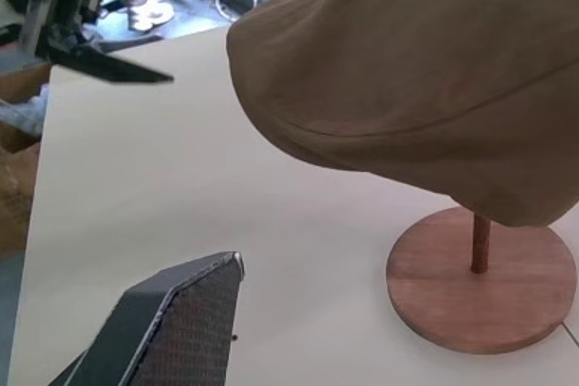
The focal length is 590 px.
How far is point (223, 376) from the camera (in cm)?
9.2
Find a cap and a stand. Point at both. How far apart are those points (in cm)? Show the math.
Cap: pixel (489, 59), depth ≈ 25.6 cm
Stand: pixel (482, 280), depth ≈ 44.9 cm
Offset in the image plane ≈ 11.6 cm
Depth offset = 44.9 - 25.6 = 19.3 cm
Distance = √(offset in the image plane² + depth offset²) = √(11.6² + 19.3²) = 22.5 cm
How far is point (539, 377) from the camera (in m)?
0.40
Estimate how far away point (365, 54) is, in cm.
28.9
